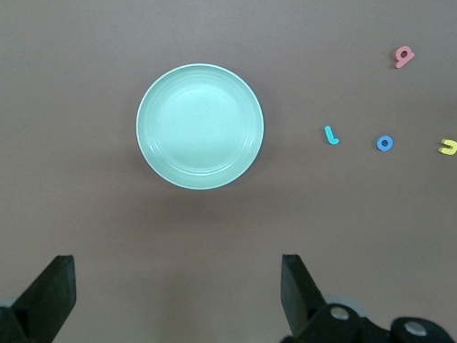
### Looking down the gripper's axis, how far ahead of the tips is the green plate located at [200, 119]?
Roughly 40.4 cm

